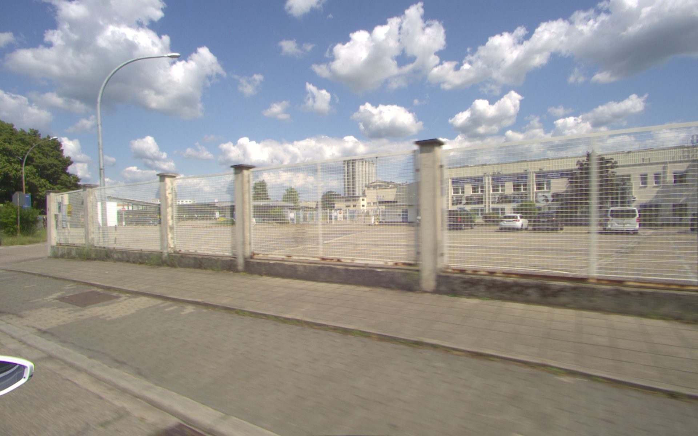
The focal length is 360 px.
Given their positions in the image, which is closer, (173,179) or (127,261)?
(173,179)

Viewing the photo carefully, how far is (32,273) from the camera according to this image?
975cm

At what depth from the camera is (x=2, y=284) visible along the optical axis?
27.7ft

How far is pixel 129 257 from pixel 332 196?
7.53 meters

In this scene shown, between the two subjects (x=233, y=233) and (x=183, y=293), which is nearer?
(x=183, y=293)

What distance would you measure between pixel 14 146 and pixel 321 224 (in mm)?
50886

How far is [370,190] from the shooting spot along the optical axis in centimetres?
643

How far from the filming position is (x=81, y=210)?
12680mm

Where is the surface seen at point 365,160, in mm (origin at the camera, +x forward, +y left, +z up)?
(6463, -296, 1118)

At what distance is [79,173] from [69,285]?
50.9 m

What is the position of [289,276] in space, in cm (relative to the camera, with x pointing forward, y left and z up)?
(738, 123, -103)

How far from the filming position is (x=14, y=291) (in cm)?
759

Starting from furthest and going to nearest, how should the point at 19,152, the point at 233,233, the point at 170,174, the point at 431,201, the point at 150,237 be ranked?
the point at 19,152 > the point at 150,237 > the point at 170,174 > the point at 233,233 > the point at 431,201

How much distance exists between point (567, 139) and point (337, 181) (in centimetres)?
374

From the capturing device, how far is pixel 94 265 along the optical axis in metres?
10.6

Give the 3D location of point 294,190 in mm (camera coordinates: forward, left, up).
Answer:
(7258, 1118, 662)

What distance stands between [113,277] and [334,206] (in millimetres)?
5685

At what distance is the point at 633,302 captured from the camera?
172 inches

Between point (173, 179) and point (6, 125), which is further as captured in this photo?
point (6, 125)

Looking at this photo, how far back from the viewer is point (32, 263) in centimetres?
1166

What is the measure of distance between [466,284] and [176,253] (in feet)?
25.3

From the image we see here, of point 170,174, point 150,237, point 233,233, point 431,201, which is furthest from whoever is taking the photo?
point 150,237

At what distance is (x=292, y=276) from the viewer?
735cm
